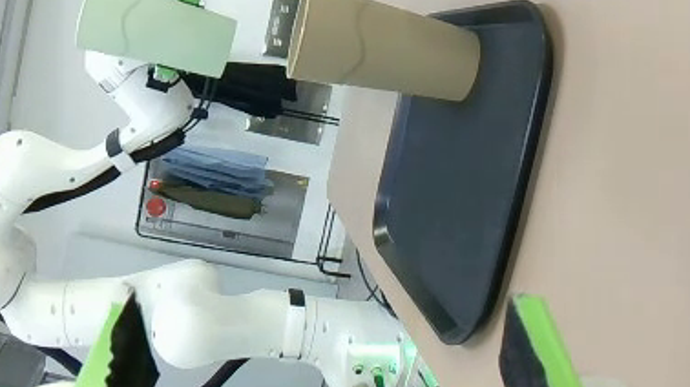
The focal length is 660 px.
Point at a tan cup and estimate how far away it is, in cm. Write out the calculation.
Position in the image: (351, 39)
Opposite edges: (292, 28), (477, 62)
Size in pixels = √((477 - 292)² + (62 - 28)²) = 188 px
Real size ≈ 16.1 cm
Depth = focal length × real size / size in pixels = 660 × 16.1 / 188 = 56.5 cm
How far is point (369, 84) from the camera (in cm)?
56.4
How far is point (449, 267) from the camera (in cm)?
53.1
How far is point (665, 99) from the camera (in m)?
0.302
